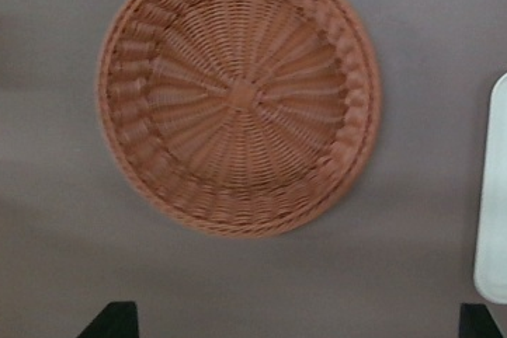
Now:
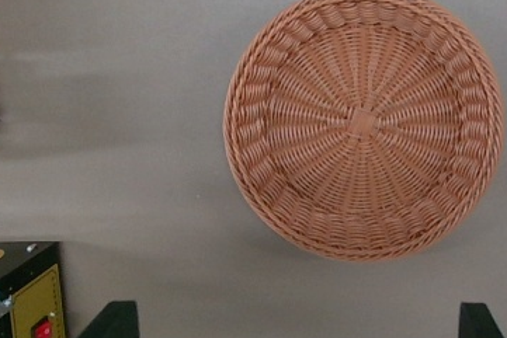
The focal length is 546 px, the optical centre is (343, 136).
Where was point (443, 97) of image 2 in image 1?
[328, 79]
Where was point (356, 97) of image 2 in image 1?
[238, 67]
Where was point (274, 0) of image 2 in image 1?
out of view
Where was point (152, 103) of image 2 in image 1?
[40, 49]
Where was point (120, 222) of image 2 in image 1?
out of view
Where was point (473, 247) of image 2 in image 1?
[350, 239]
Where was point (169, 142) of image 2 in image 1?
[53, 91]
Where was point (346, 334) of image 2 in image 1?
[211, 311]
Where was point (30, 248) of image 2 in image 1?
out of view
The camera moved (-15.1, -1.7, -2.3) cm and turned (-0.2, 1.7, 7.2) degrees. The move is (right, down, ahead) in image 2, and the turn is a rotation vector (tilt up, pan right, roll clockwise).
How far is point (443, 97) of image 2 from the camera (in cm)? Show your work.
Match in image 1: (328, 79)
Lens distortion: small
Without the rotation = (328, 79) rotated by (0.2, -1.7, -7.2) degrees = (305, 80)
Parallax in x = 305 - 443 = -138 px
Pixels from centre = 305 - 343 = -38 px
Depth = (focal length * move right - pixels from centre * move ahead) / parallax = (546 * (-15.1) - (-38) * (-2.3)) / (-138) = (-8244.6 - 87.4) / (-138) = -8332 / (-138) = 60.4 cm
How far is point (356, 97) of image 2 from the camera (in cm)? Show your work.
Match in image 1: (238, 67)
Lens distortion: small
Without the rotation = (238, 67) rotated by (0.2, -1.7, -7.2) degrees = (213, 79)
Parallax in x = 213 - 356 = -143 px
Pixels from centre = 213 - 343 = -130 px
Depth = (focal length * move right - pixels from centre * move ahead) / parallax = (546 * (-15.1) - (-130) * (-2.3)) / (-143) = (-8244.6 - 299) / (-143) = -8543.6 / (-143) = 59.7 cm
